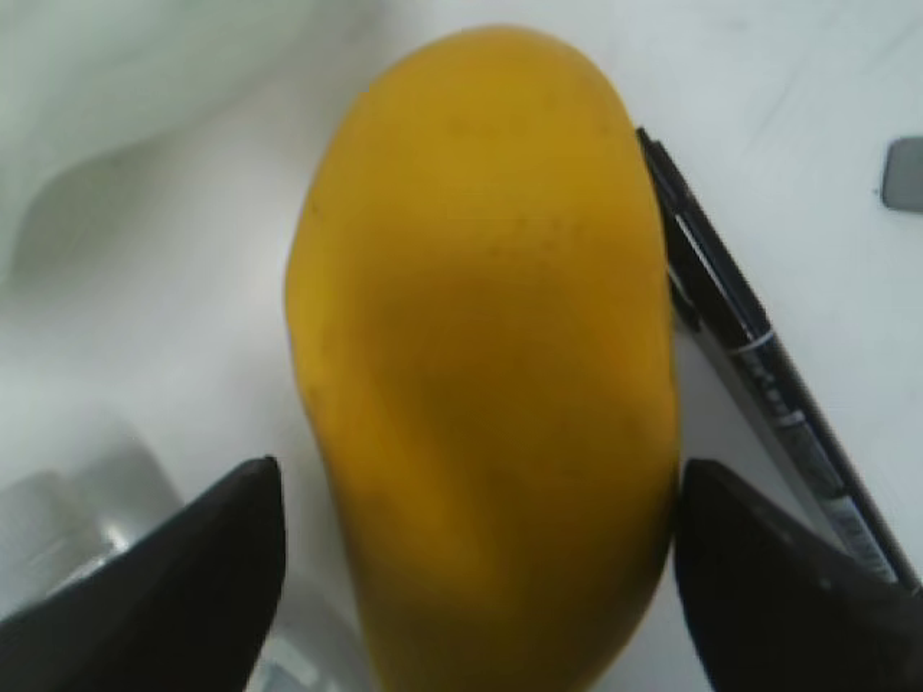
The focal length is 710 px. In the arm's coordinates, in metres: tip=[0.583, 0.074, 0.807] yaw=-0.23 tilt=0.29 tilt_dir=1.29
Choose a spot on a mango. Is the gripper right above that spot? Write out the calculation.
Mango: at (479, 302)
Where the gripper would land: (477, 529)
Error right in the image: about -0.001 m
Error up in the image: about 0.040 m
Image right, in the arm's axes = (cos(yaw), sin(yaw)) = (cos(-0.23), sin(-0.23)) = (0.974, -0.228)
Image up, in the arm's axes = (-sin(yaw), cos(yaw)) = (0.228, 0.974)
Move = error right * image right + error up * image up = -0.001 * (0.974, -0.228) + 0.040 * (0.228, 0.974) = (0.008, 0.039) m
Target = tip + move = (0.583, 0.074) + (0.008, 0.039) = (0.591, 0.113) m
Distance to move = sqrt(0.008^2 + 0.039^2) = 0.040 m
Lined up (within 0.02 m)? 0.040 >= 0.02, so no
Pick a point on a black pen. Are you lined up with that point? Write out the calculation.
Black pen: at (716, 302)
Where the gripper would land: (477, 529)
Error right in the image: about 0.050 m
Error up in the image: about 0.037 m
Image right, in the arm's axes = (cos(yaw), sin(yaw)) = (cos(-0.23), sin(-0.23)) = (0.974, -0.228)
Image up, in the arm's axes = (-sin(yaw), cos(yaw)) = (0.228, 0.974)
Move = error right * image right + error up * image up = 0.050 * (0.974, -0.228) + 0.037 * (0.228, 0.974) = (0.057, 0.025) m
Target = tip + move = (0.583, 0.074) + (0.057, 0.025) = (0.640, 0.099) m
Distance to move = sqrt(0.057^2 + 0.025^2) = 0.062 m
Lined up (within 0.02 m)? 0.062 >= 0.02, so no
